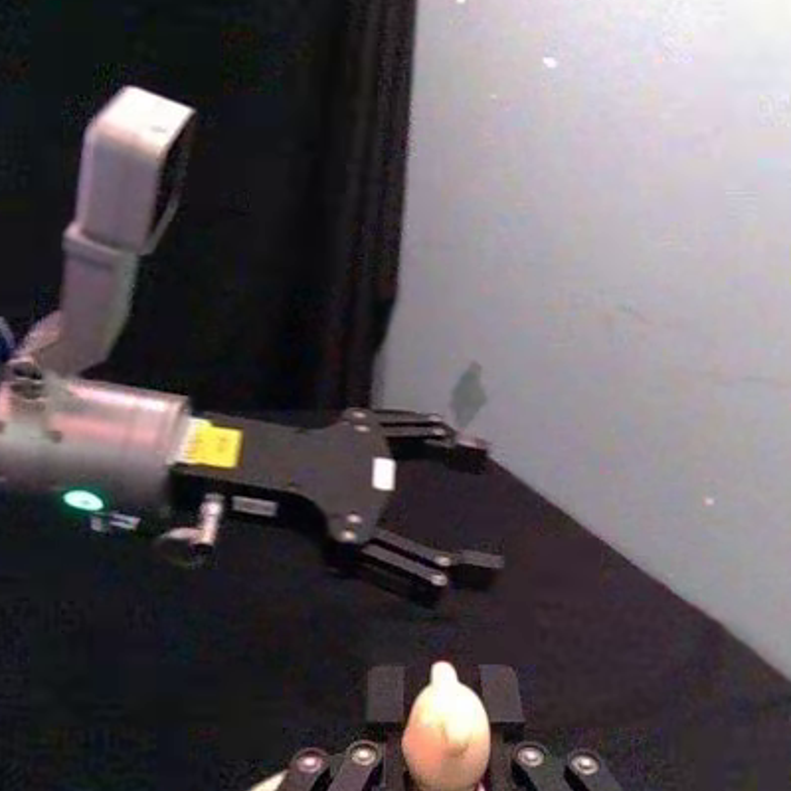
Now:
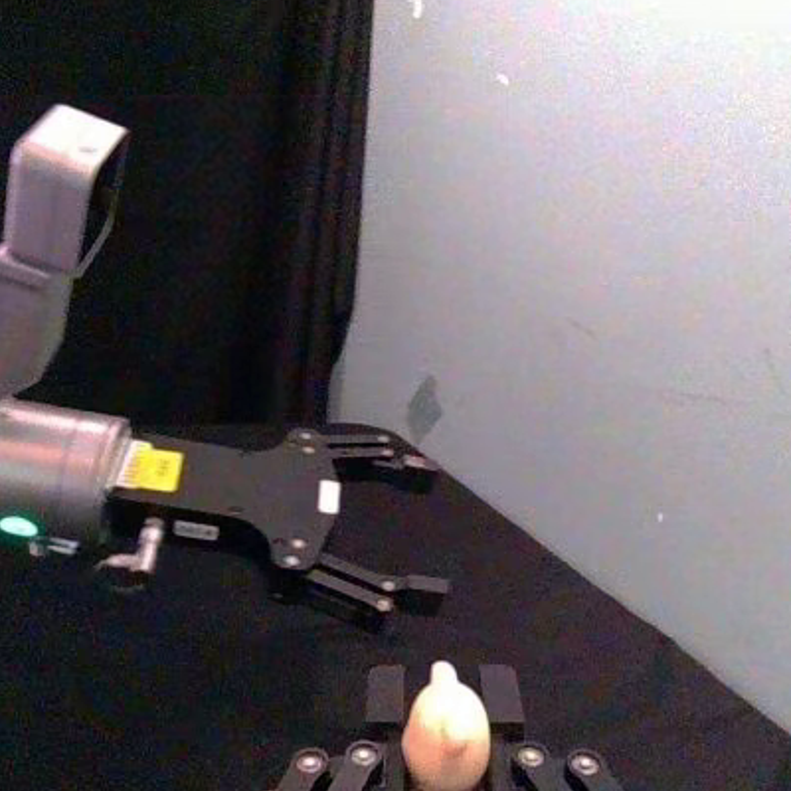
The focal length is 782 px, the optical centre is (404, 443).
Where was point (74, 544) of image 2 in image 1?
[134, 520]
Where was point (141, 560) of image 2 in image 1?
[201, 534]
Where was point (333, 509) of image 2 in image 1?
[387, 486]
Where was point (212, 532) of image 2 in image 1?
[270, 508]
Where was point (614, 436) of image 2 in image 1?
[662, 420]
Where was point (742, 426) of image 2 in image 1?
out of view
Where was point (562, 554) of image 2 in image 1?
[609, 540]
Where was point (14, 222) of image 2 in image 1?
[87, 200]
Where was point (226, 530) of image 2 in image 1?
[284, 506]
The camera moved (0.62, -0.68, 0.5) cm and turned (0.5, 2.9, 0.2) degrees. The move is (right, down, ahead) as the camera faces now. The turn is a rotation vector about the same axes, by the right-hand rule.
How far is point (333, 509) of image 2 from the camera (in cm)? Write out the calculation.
In image 1: (387, 486)
Lens distortion: small
Corrected for the turn = (387, 486) rotated by (-0.5, -2.9, -0.2) degrees = (347, 493)
Disparity in y = 493 - 509 = -16 px
Pixels from centre = 493 - 443 = 50 px
Depth = (focal length * move down - pixels from centre * move ahead) / disparity = (782 * (-0.68) - 50 * 0.5) / (-16) = (-531.76 - 25) / (-16) = -556.76 / (-16) = 34.8 cm
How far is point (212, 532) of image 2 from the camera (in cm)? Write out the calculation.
In image 1: (270, 508)
Lens distortion: small
Corrected for the turn = (270, 508) rotated by (-0.5, -2.9, -0.2) degrees = (229, 516)
Disparity in x = 229 - 212 = 17 px
Pixels from centre = 229 - 404 = -175 px
Depth = (focal length * move right - pixels from centre * move ahead) / disparity = (782 * 0.62 - (-175) * 0.5) / 17 = (484.84 - (-87.5)) / 17 = 572.34 / 17 = 33.7 cm
